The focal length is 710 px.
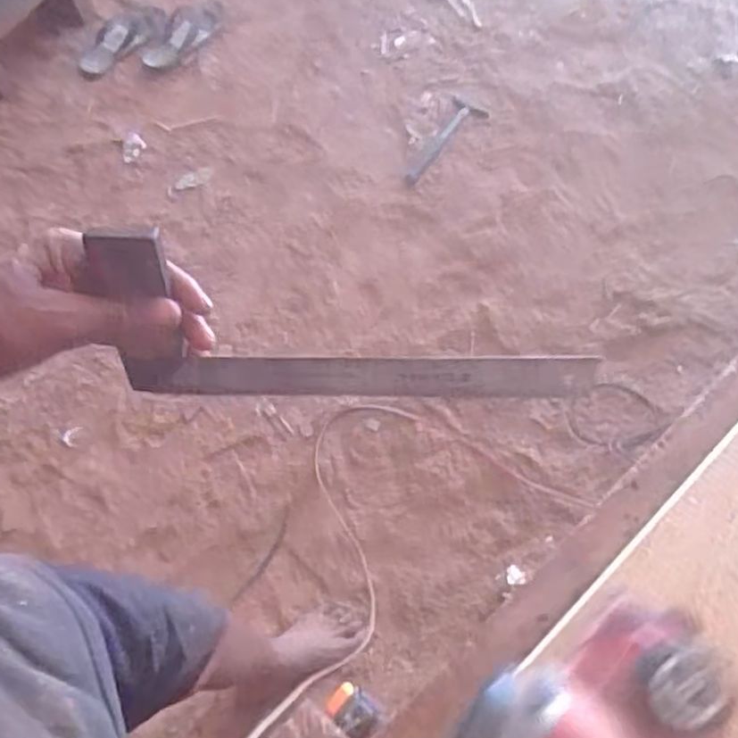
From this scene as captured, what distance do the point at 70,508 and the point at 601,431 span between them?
966mm

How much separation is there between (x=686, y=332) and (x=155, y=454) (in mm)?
1020

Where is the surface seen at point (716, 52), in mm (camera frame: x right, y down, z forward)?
(752, -686, 1548)

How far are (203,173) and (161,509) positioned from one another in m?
0.72

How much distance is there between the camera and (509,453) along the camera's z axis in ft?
4.25

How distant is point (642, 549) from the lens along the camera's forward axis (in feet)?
1.48

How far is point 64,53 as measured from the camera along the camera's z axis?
5.514 feet

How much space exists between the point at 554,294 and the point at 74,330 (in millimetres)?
1141

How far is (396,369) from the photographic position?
0.46 meters

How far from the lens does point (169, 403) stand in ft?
4.49

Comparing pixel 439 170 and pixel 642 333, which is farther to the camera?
pixel 439 170

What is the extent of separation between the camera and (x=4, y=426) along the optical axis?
1395 mm

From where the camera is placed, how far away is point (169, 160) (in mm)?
1574

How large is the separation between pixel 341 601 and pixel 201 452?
14.87 inches

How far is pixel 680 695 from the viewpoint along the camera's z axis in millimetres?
327

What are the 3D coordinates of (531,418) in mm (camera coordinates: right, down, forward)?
(299, 90, 1313)

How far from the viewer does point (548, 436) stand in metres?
1.30

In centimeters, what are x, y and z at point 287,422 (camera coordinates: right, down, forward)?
(-15.3, 10.1, 134.5)

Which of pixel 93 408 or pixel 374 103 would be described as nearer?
pixel 93 408

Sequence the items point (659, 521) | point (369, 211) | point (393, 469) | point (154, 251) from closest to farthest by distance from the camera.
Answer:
point (154, 251), point (659, 521), point (393, 469), point (369, 211)

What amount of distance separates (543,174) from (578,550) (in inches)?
44.13

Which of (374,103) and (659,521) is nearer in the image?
(659,521)

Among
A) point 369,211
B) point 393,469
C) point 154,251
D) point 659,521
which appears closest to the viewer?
point 154,251
